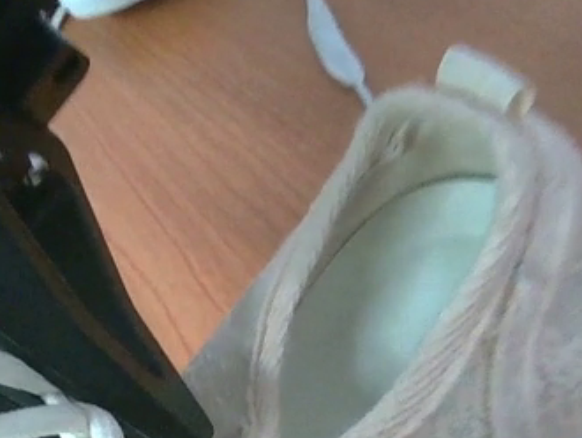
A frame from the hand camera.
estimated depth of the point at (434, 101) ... 119mm
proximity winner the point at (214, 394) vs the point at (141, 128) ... The point at (214, 394)
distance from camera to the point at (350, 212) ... 140mm
